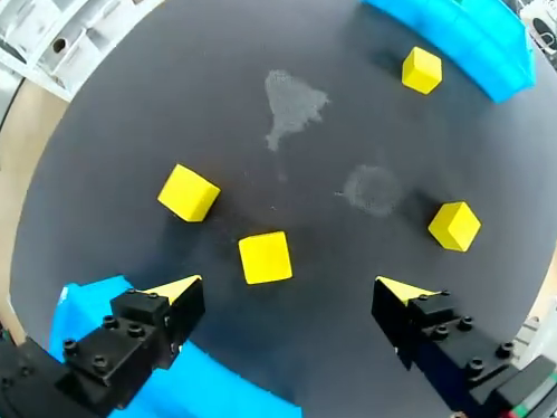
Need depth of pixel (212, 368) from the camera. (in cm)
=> 16.1
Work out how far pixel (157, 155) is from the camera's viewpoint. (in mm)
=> 186
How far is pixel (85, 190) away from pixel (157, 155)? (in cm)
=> 10.4
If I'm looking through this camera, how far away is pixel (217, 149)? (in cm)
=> 18.4
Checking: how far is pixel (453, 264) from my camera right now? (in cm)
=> 17.3
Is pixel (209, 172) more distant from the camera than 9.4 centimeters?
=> yes
